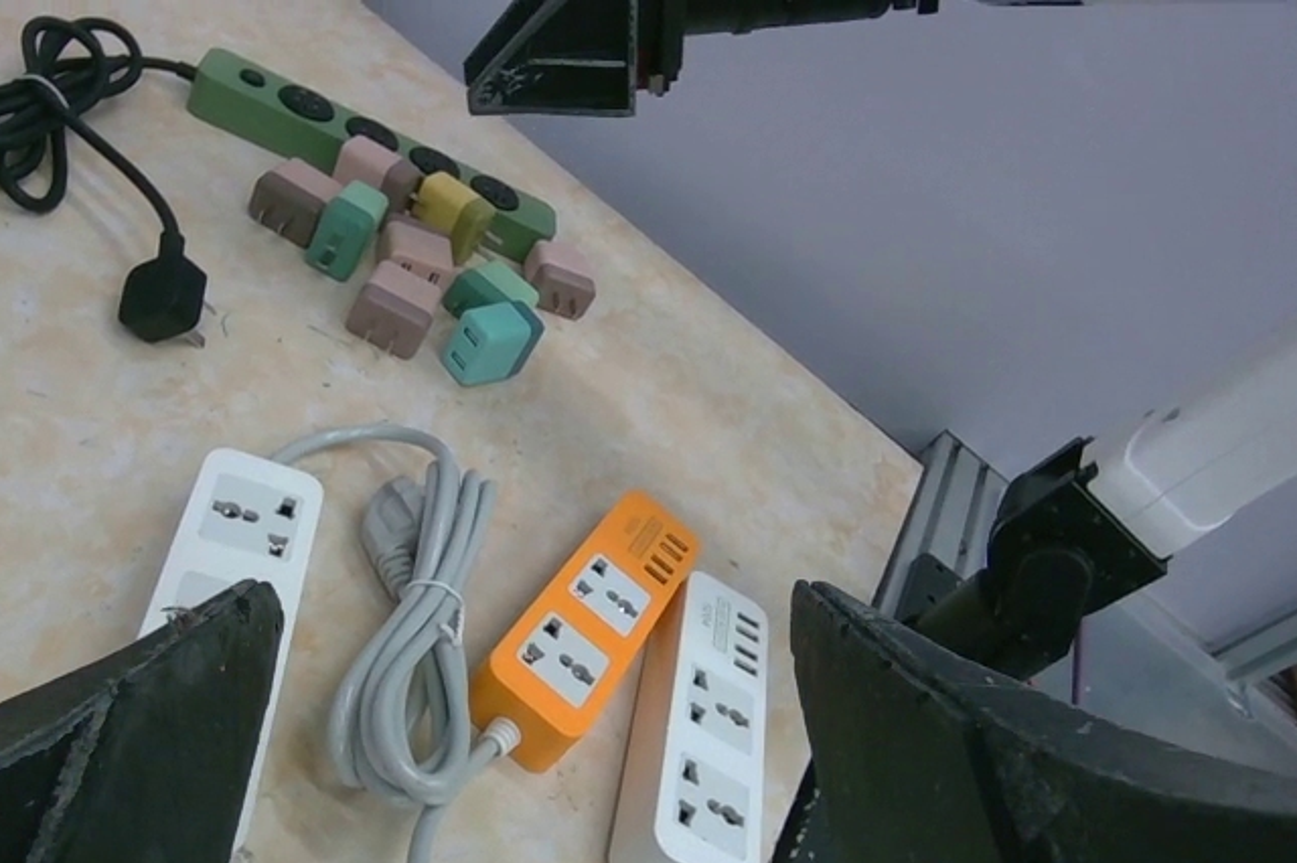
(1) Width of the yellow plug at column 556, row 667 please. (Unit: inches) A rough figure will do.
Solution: About 2 inches
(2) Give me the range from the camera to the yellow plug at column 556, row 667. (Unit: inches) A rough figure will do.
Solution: About 14 inches
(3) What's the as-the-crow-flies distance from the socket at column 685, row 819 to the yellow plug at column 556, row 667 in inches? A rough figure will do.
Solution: About 3 inches
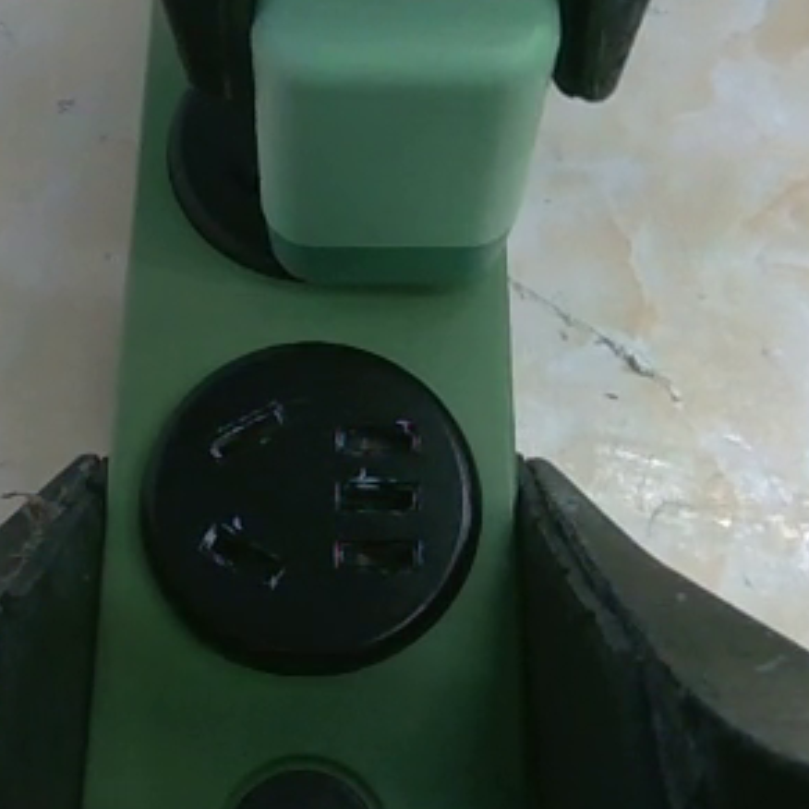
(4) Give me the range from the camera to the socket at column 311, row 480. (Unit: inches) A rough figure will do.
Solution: About 5 inches
